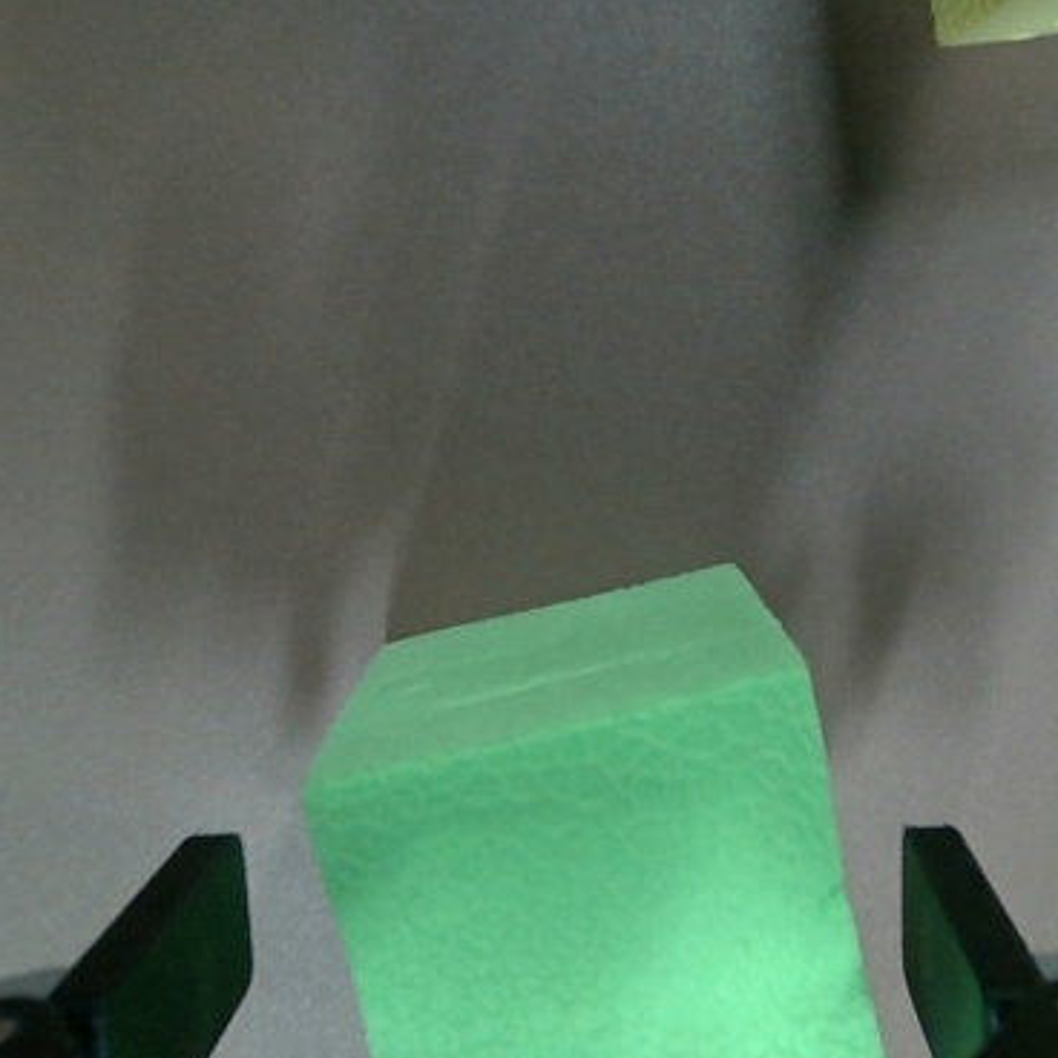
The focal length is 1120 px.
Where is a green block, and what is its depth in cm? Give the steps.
Pixel: (570, 809)
Edges: (343, 932), (834, 834)
Size in pixels = sqrt((834 - 343)^2 + (932 - 834)^2) = 501 px
True size: about 5.8 cm
Distance from the camera = focal length * true size / size in pixels = 1120 * 5.8 / 501 = 13.0 cm
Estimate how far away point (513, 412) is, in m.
0.180
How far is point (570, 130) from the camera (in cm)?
17.6
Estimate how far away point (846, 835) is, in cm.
19.2
